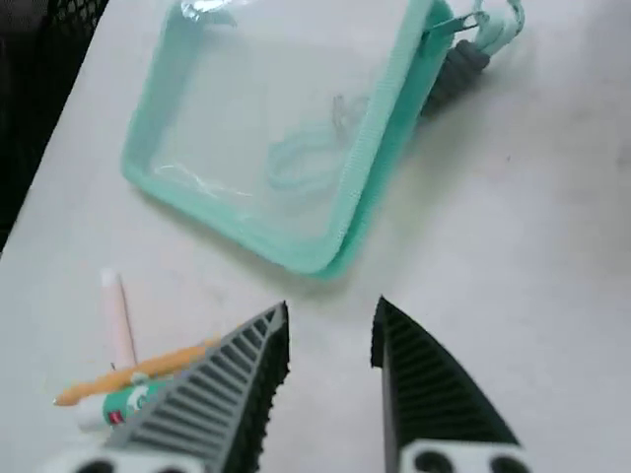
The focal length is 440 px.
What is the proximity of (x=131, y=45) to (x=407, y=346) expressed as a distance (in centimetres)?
35.5

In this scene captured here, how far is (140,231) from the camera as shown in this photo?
30.7 centimetres

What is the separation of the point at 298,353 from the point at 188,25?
0.815 feet

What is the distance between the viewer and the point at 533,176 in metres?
0.17

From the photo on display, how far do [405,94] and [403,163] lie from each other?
3.4 cm

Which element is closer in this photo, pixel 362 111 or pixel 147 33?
pixel 362 111

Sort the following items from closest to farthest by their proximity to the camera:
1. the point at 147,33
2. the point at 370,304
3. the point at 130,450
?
the point at 130,450 → the point at 370,304 → the point at 147,33

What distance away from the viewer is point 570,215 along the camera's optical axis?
6.43 inches

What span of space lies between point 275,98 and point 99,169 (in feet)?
0.57

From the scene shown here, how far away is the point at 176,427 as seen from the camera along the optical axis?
0.280 feet

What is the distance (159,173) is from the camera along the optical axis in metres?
0.31

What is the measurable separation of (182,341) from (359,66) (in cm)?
18.4

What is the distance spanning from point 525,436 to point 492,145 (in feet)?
0.37

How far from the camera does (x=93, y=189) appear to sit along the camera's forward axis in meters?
0.35

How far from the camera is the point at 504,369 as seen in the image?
0.16 m

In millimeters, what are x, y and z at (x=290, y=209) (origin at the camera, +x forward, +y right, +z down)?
(238, -14, -15)

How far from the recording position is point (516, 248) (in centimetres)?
17.1

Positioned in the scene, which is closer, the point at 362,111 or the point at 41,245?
the point at 362,111

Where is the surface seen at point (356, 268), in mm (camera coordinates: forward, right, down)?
(209, 18, 15)

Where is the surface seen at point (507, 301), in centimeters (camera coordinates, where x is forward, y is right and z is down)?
(16.9, 7.2, 2.4)

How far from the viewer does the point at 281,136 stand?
25.3 cm

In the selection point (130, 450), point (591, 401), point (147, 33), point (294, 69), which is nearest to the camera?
point (130, 450)

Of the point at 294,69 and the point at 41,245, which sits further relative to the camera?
the point at 41,245
